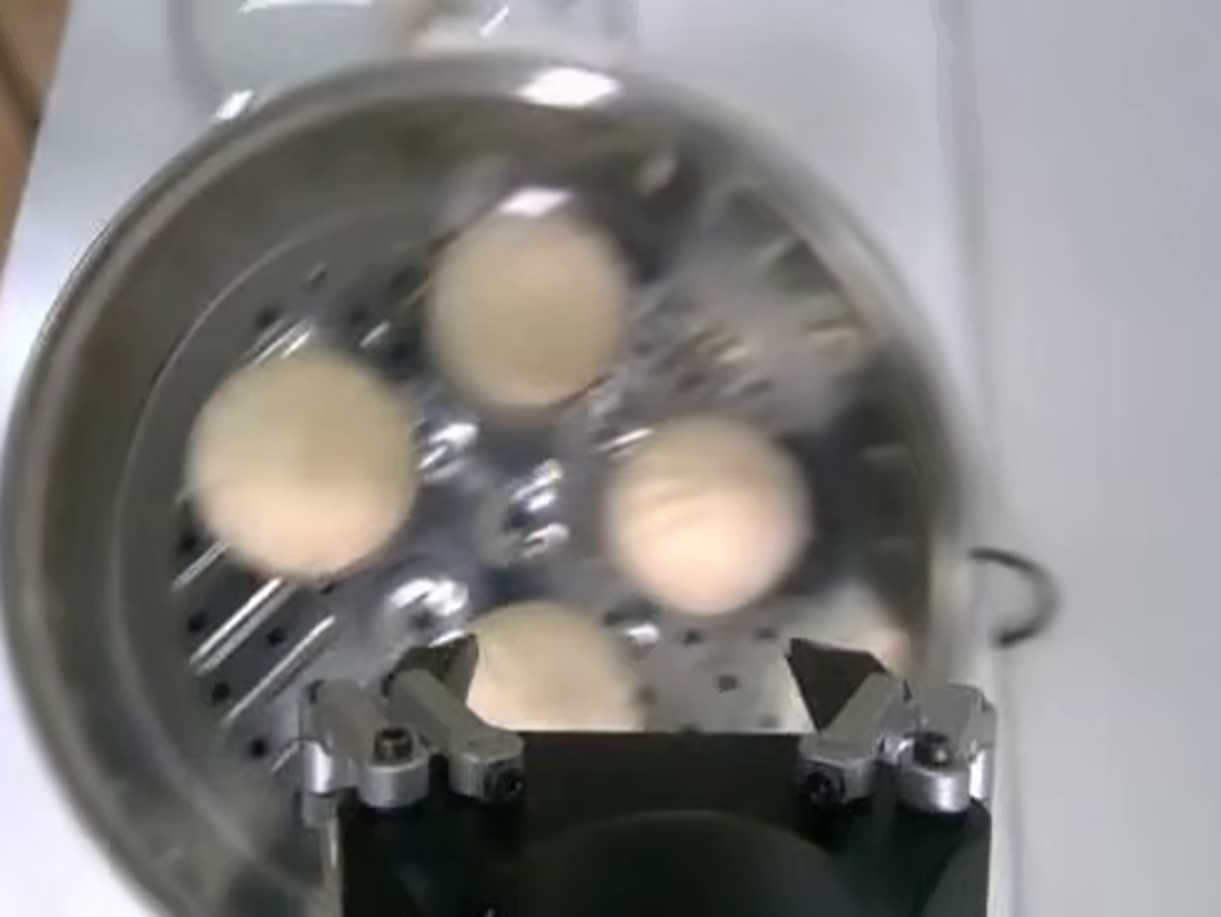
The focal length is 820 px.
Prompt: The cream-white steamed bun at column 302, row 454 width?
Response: Side to side, the width of the cream-white steamed bun at column 302, row 454 is about 7.4cm.

